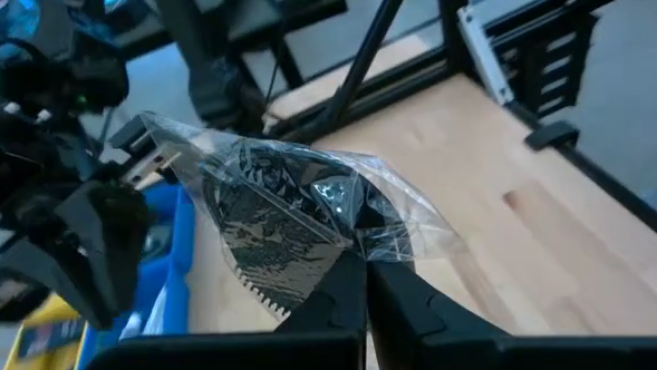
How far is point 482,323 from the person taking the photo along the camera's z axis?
2.42 inches

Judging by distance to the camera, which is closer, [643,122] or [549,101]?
[549,101]

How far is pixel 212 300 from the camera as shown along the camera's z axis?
46.7 cm

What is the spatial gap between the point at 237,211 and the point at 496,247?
1.139 feet

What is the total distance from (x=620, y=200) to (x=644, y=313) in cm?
12.5

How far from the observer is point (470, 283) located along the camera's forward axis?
1.221 feet

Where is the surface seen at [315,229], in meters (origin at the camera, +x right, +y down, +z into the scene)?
(-0.004, 0.013, 0.109)

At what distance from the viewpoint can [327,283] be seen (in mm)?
78

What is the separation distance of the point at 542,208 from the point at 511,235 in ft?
0.162

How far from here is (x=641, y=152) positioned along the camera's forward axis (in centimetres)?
136.1

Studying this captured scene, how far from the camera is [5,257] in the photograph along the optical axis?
0.691 feet

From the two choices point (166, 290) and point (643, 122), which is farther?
point (643, 122)

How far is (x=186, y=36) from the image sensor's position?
1.626ft

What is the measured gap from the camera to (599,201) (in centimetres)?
38.4

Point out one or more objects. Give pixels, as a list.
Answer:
- clear bag [293,207]

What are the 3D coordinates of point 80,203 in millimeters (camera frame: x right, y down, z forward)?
(-148, 11, 214)

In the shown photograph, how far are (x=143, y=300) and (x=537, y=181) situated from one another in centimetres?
52.9

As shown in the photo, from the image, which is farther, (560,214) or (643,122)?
(643,122)
